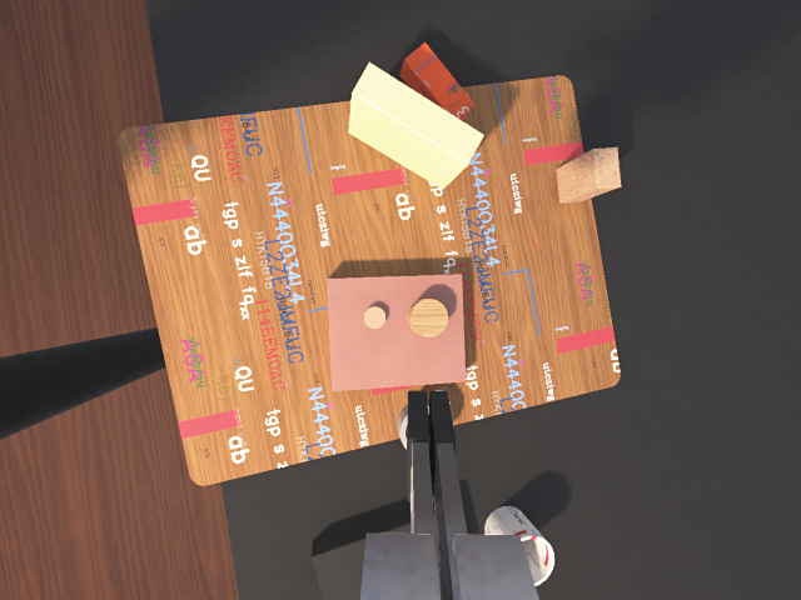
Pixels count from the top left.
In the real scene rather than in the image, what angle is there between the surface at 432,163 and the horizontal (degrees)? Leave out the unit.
90
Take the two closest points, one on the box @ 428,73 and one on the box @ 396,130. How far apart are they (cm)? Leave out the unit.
2.0
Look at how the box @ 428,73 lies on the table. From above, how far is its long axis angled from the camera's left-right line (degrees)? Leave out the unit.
48
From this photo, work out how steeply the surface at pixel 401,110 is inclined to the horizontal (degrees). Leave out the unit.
0
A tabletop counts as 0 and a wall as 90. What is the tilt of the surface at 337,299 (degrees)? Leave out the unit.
0
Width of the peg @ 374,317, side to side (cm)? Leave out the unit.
1.8
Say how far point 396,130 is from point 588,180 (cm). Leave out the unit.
16.6
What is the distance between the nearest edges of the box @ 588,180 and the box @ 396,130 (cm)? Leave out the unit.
9.8
